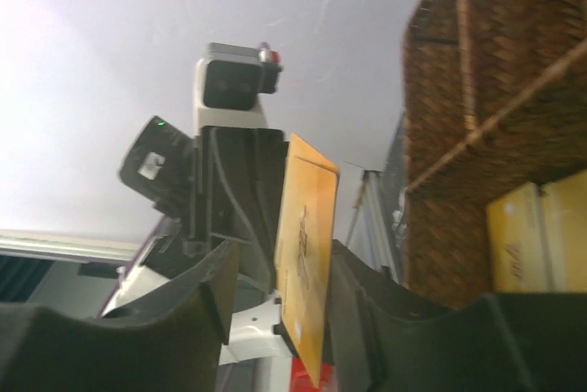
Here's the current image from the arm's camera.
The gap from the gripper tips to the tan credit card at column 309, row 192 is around 2.7 centimetres.
